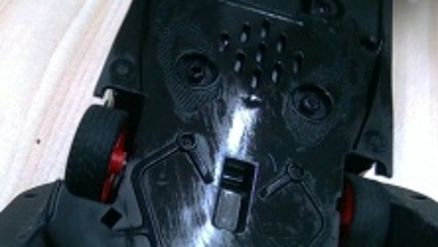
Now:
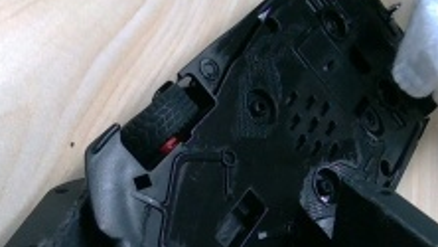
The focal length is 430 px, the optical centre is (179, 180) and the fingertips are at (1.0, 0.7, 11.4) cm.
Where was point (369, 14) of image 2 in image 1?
out of view
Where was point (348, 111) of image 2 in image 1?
[293, 15]
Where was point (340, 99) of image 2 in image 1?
[277, 9]
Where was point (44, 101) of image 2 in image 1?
[9, 110]
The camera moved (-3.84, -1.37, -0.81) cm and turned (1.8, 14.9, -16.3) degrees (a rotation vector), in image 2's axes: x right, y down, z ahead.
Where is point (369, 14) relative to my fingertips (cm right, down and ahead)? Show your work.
Same point in image 1: out of view, so can't triangulate
Estimated depth ≈ 11.9 cm
Right of the camera = (x - centre x) · depth / focal length = (369 - 179) · 11.9 / 430 = 5.3 cm
Down from the camera = (y - centre y) · depth / focal length = (14 - 180) · 11.9 / 430 = -4.6 cm
From the fingertips = (right, down, depth) - fingertips = (5.3, -4.6, 11.9) - (1.0, 0.7, 11.4) = (4.3, -5.3, 0.5) cm
Between the fingers? no
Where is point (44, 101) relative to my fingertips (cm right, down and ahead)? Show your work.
Same point in image 1: (9, 110)
Lens distortion: small
Without the rotation = (9, 110) rotated by (-1.8, -14.9, 16.3) degrees = (-105, 46)
Disparity in x = -105 - 44 = -149 px
Pixels from centre = -105 - 179 = -284 px
Depth = (focal length · move right - pixels from centre · move ahead) / disparity = (430 · (-3.84) - (-284) · (-0.81)) / (-149) = (-1651.2 - 230.04) / (-149) = -1881.24 / (-149) = 12.6 cm
Right of the camera = (x - centre x) · depth / focal length = (44 - 179) · 12.6 / 430 = -4.0 cm
Down from the camera = (y - centre y) · depth / focal length = (101 - 180) · 12.6 / 430 = -2.3 cm
From the fingertips = (right, down, depth) - fingertips = (-4.0, -2.3, 12.6) - (1.0, 0.7, 11.4) = (-5.0, -3.0, 1.2) cm
Between the fingers? no
